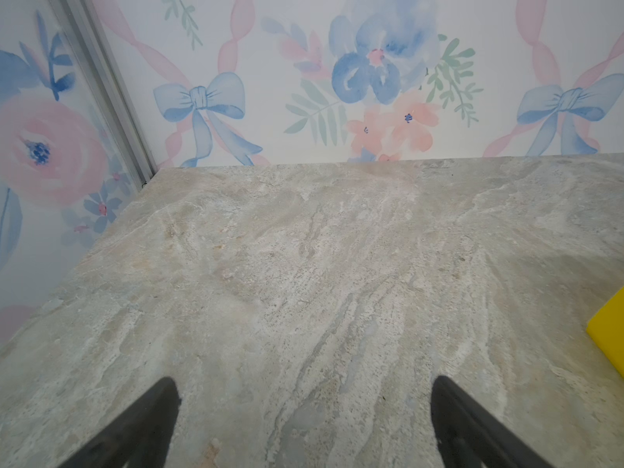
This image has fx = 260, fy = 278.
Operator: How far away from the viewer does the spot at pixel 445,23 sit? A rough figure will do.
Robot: about 36 centimeters
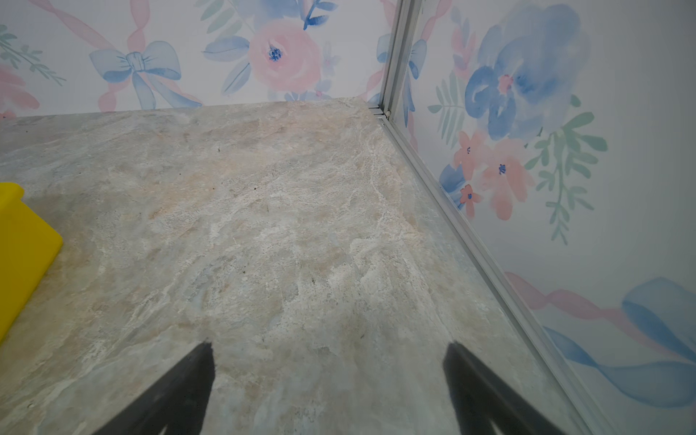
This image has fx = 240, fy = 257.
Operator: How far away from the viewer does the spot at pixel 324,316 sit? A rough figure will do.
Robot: about 25 centimeters
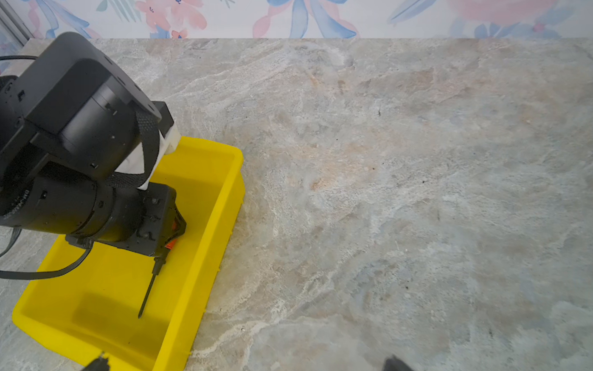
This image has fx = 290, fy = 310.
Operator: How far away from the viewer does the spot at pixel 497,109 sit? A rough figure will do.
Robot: about 44 centimeters
